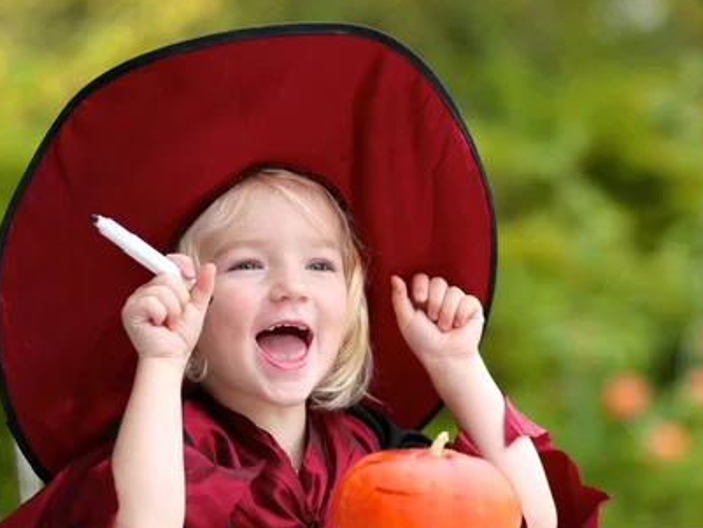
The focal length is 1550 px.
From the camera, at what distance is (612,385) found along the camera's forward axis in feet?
15.0

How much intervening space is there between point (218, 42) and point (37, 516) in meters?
0.52

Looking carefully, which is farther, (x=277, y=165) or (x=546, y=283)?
(x=546, y=283)

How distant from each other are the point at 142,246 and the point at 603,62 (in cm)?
454

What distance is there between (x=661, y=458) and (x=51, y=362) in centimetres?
321

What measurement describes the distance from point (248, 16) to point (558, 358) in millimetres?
1764

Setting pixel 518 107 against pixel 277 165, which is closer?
pixel 277 165

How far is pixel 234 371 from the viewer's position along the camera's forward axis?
173cm

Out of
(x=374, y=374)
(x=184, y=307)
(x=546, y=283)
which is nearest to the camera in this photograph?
(x=184, y=307)

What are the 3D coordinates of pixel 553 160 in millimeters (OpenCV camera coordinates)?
(630, -323, 4862)

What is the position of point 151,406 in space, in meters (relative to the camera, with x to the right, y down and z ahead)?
(-0.20, 0.14, 1.53)

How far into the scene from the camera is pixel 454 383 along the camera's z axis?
5.99 ft

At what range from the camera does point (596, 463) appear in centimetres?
469

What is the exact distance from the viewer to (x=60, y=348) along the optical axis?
167 cm

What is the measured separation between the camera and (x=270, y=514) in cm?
171

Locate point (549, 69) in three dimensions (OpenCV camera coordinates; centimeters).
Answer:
(74, -73, 582)

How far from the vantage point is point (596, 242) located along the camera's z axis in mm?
4886

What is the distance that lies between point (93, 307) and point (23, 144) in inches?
100

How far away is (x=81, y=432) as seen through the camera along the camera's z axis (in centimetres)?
169

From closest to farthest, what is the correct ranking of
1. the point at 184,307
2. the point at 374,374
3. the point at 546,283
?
the point at 184,307 → the point at 374,374 → the point at 546,283

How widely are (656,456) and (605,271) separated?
622 mm

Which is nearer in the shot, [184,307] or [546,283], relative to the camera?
[184,307]

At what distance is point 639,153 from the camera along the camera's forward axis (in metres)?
5.03
